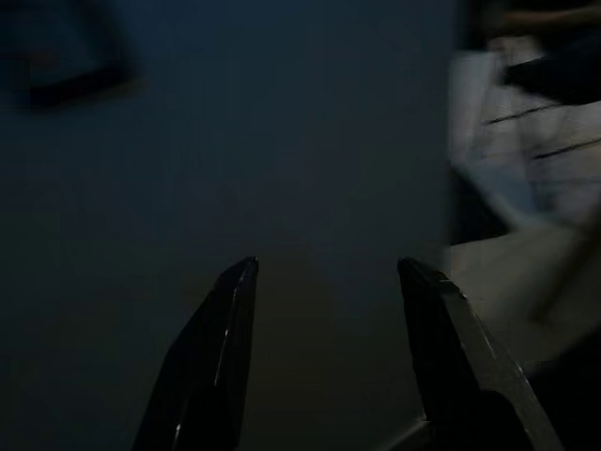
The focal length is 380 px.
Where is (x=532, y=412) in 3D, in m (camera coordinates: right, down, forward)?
(0.036, 0.030, 0.061)

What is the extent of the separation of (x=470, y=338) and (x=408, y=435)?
0.806m

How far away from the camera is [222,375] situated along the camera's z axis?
0.228ft

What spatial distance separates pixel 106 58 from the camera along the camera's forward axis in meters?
0.221

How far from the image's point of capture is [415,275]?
0.325 ft

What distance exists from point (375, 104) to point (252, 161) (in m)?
0.114

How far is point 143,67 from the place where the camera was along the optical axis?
231 mm

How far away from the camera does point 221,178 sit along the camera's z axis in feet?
0.971

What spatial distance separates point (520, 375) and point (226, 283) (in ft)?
0.212

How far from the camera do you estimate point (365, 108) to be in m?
0.319

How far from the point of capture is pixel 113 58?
222mm

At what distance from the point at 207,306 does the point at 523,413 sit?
6.2 cm

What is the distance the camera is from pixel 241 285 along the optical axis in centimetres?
9.5

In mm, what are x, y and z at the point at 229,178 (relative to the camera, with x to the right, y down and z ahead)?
(-58, -36, 299)

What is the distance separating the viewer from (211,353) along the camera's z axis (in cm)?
7.2

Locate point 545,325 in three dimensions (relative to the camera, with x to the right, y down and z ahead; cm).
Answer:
(56.8, 23.8, 90.1)

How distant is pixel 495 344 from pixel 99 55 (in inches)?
9.61
